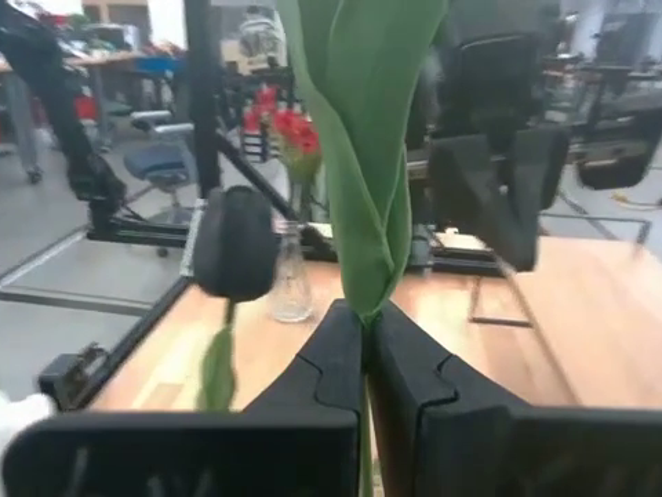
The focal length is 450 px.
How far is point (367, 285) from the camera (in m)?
0.099
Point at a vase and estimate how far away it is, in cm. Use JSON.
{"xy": [288, 296], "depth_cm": 66.8}
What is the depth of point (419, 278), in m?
0.815
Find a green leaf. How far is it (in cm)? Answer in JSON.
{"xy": [218, 374], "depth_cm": 17.5}
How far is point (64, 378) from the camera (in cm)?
48.0
